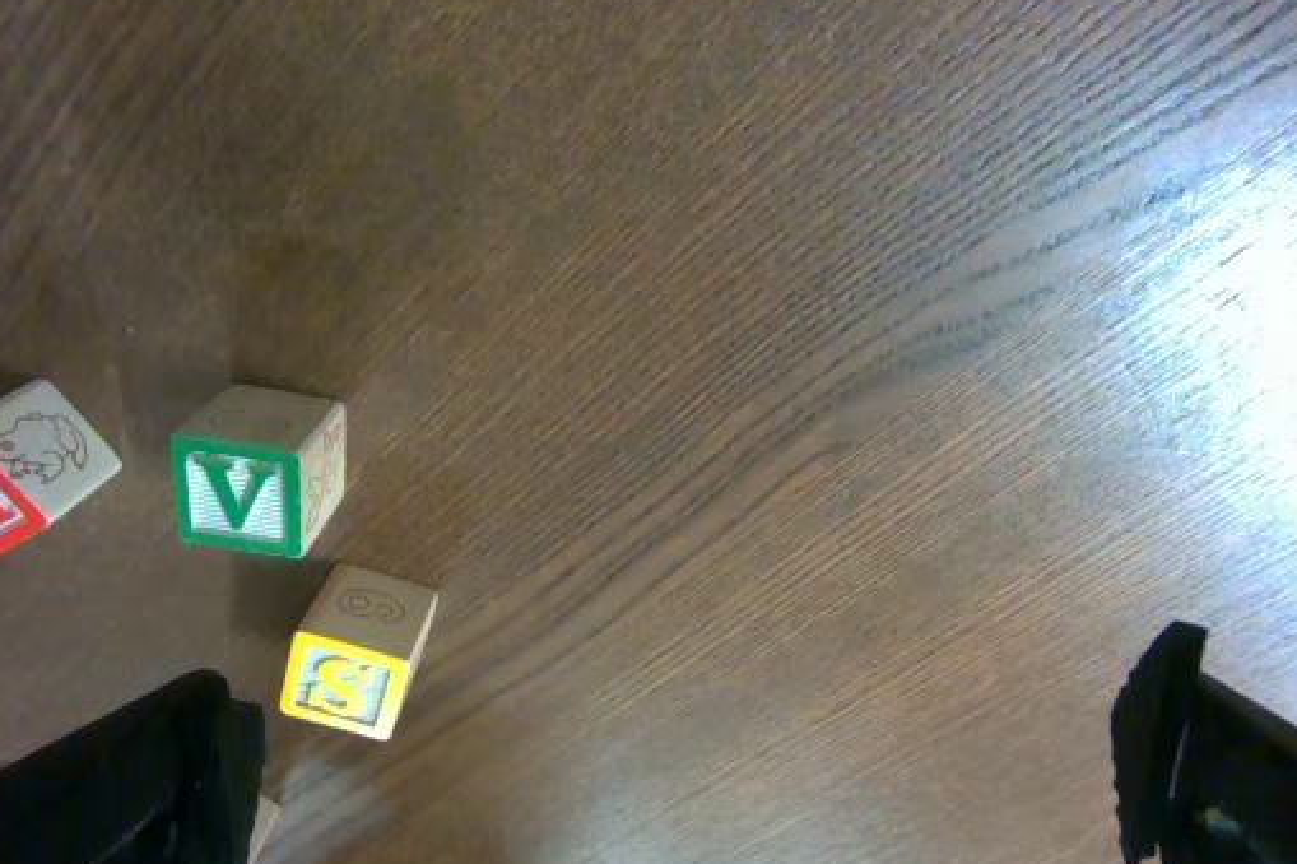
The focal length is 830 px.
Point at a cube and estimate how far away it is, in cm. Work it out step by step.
Position in the image: (360, 638)
Edge pixels: (333, 725), (379, 574)
Apparent size = √((379 - 333)² + (725 - 574)²) = 158 px
Physical size ≈ 4.1 cm
Distance = focal length · physical size / apparent size = 830 · 4.1 / 158 = 21.5 cm
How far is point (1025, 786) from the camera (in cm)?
27.1
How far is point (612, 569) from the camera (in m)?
0.23
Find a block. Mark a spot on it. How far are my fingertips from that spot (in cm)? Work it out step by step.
Where the fingertips would meet: pixel (643, 725), depth ≈ 9.5 cm
Block: pixel (258, 449), depth ≈ 18.7 cm
Ahead = object depth - fingertip depth = 18.7 - 9.5 = 9.2 cm
Right of the fingertips ≈ -8.8 cm
Down from the fingertips ≈ -2.8 cm
Distance = √(ahead² + right² + down²) = √(9.2² + (-8.8)² + (-2.8)²) = 13.0 cm
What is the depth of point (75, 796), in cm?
6.6
